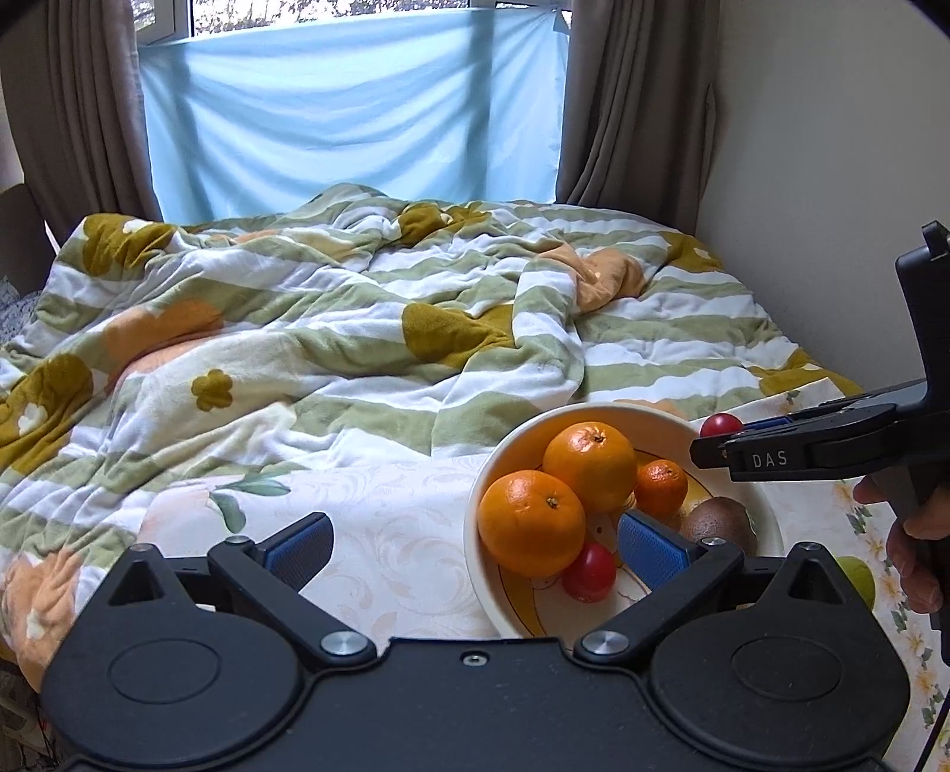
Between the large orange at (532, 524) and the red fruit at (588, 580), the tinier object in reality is the red fruit.
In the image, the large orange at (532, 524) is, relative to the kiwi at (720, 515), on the left.
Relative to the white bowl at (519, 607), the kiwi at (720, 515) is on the right in the image.
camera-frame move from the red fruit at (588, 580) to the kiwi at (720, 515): 7.9 centimetres to the right, 2.9 centimetres up and 0.3 centimetres forward
